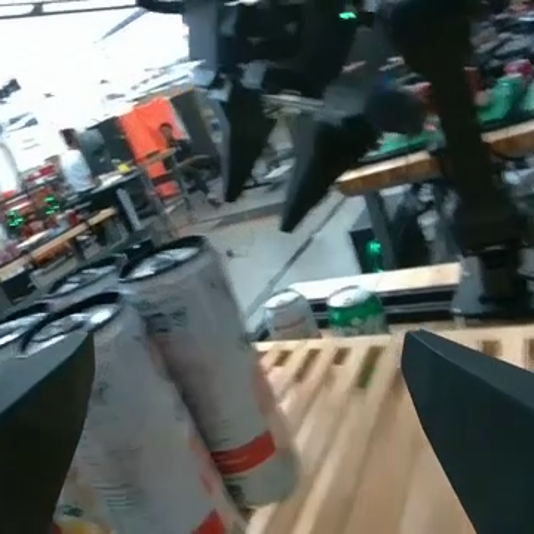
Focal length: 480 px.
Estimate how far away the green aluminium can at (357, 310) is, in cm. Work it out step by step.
Real span: about 6.6 cm
Opposite edges: (327, 313), (384, 308)
Span in pixels = sqrt((384 - 327)^2 + (313 - 308)^2) = 57 px
Distance from the camera = focal length * real span / span in pixels = 480 * 6.6 / 57 = 55.6 cm
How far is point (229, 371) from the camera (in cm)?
25.1
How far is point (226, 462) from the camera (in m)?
0.264
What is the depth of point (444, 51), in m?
0.494
